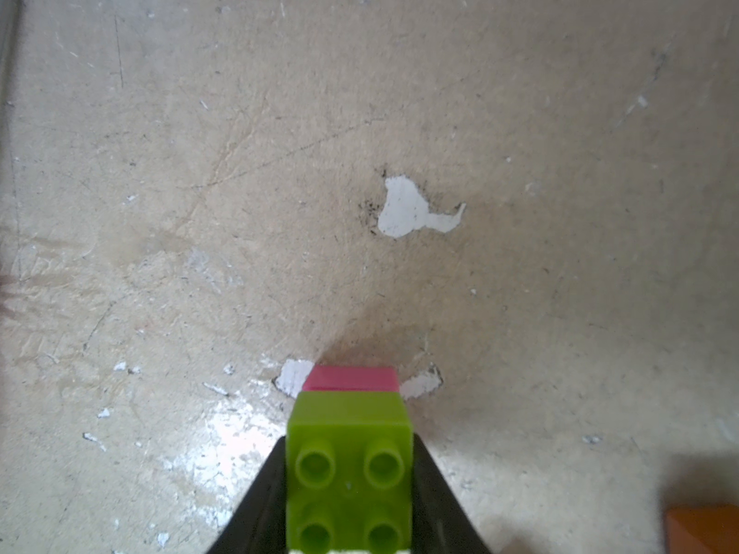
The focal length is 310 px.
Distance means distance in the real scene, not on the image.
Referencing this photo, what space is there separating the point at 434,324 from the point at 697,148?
4.11 inches

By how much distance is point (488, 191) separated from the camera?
0.115 m

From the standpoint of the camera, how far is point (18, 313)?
0.388ft

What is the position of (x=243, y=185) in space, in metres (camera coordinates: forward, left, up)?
(0.116, 0.049, 0.033)

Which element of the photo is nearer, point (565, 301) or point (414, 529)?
point (414, 529)

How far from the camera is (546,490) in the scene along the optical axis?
12.0 centimetres

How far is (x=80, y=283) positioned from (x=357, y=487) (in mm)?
130

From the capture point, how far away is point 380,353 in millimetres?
118

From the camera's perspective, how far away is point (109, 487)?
0.399 feet

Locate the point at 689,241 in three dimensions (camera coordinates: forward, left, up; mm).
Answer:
(116, -110, 11)

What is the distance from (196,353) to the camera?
119mm

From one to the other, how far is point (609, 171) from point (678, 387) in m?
0.075

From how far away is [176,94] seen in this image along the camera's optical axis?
0.374 ft

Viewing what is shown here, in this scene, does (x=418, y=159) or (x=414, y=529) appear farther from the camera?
(x=418, y=159)

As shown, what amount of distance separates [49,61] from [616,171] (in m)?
0.218

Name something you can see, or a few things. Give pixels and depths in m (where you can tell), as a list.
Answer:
- pink brick [351, 379]
- green brick [348, 422]: 0.078 m

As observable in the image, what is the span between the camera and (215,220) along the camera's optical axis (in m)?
0.116

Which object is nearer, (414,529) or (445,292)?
(414,529)
